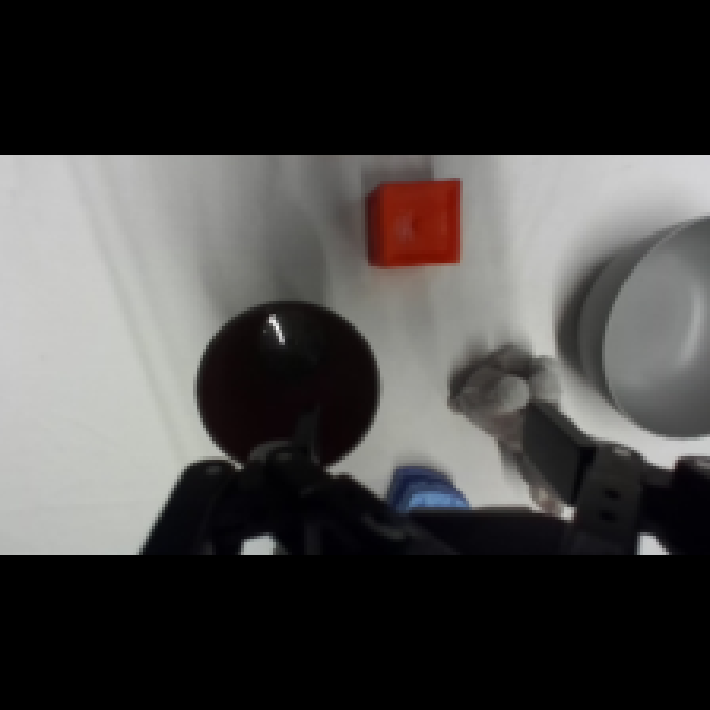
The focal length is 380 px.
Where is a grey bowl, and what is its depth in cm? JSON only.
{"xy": [645, 324], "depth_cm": 34.3}
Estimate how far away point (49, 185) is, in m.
0.273
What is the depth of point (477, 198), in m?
0.309
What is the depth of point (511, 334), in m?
0.338
